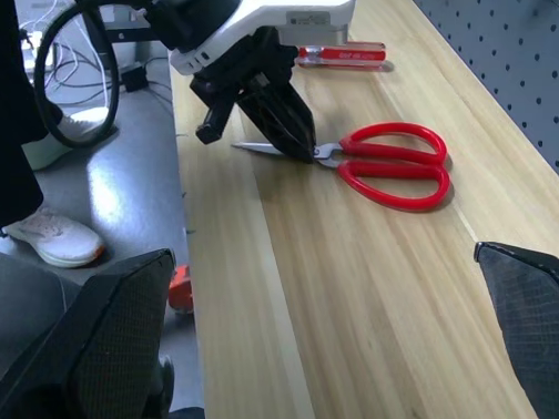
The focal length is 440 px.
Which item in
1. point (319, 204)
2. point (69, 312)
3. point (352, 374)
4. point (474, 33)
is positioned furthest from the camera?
point (474, 33)

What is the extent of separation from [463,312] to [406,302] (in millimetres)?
35

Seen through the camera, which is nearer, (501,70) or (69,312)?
(69,312)

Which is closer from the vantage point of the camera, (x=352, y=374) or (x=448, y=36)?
(x=352, y=374)

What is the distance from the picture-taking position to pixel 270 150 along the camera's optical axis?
0.353 metres

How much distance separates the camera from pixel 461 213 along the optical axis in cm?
32.0

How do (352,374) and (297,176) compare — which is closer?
(352,374)

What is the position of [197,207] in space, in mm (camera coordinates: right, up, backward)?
(-59, 1, -322)

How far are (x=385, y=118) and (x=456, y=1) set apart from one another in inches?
7.26

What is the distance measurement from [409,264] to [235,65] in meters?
0.172

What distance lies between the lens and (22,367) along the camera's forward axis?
6.2 cm

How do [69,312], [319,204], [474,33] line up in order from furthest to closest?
1. [474,33]
2. [319,204]
3. [69,312]

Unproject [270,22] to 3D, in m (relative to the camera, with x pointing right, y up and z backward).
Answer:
(-0.005, 0.110, -0.260)

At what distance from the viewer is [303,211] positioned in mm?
317

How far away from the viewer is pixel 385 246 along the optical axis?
0.299 metres

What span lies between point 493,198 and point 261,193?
6.92 inches

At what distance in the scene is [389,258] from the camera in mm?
293

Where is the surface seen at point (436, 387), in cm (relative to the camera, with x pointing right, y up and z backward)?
(8.7, -9.9, -23.6)

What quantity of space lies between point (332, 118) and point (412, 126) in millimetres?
69

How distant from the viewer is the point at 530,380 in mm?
81

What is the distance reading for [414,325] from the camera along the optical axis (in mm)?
260

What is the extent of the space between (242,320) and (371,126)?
0.198 m

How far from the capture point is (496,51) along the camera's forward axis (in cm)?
41.2
